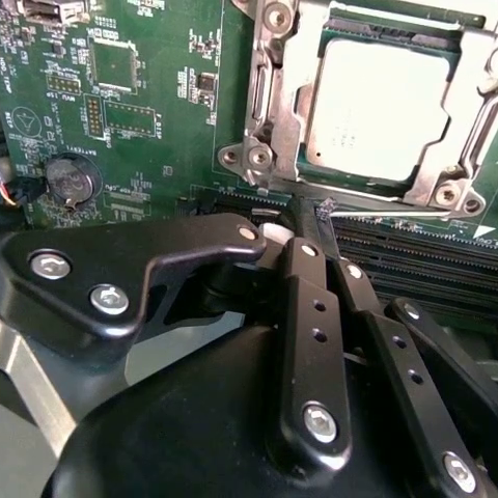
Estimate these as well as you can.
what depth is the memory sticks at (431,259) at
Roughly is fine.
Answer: 17 centimeters
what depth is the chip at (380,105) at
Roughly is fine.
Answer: 13 centimeters
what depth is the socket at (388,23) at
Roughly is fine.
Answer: 12 centimeters
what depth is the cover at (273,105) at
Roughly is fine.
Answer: 14 centimeters
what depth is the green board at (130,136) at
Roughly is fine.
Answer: 16 centimeters
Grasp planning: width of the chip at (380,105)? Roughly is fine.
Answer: 4 centimeters
